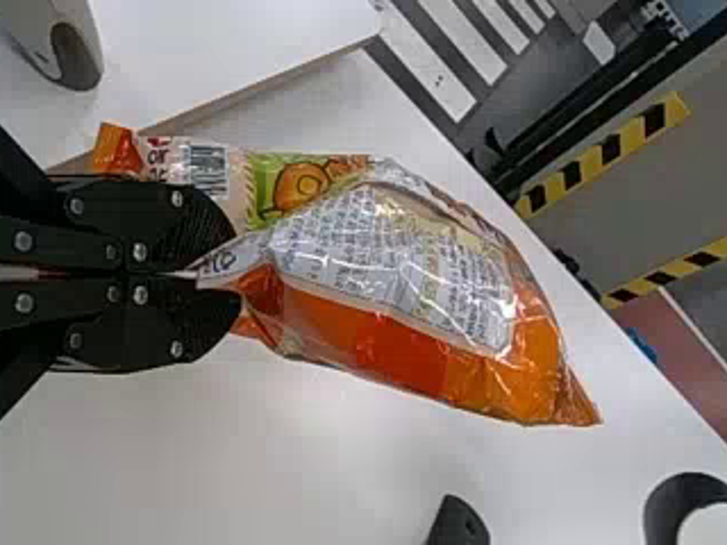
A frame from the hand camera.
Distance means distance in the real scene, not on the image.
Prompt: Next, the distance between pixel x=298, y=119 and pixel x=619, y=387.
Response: 48.1 centimeters

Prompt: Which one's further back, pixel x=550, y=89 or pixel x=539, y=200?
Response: pixel x=550, y=89

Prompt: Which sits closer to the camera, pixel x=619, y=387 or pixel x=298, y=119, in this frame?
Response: pixel x=298, y=119

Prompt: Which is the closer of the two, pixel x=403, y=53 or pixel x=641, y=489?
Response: pixel x=641, y=489

